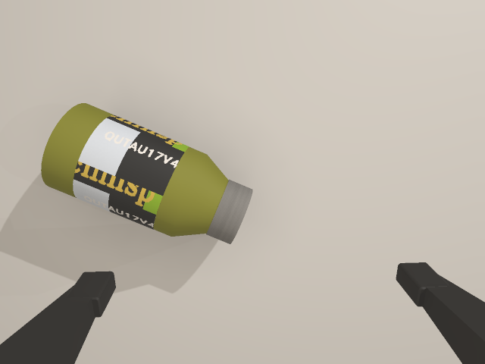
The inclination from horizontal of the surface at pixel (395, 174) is 0 deg.
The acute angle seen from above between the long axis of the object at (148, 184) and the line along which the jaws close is 24 deg.
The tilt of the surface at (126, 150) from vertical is 59 deg.
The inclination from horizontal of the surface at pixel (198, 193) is 32 deg.
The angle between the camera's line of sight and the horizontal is 83 deg.
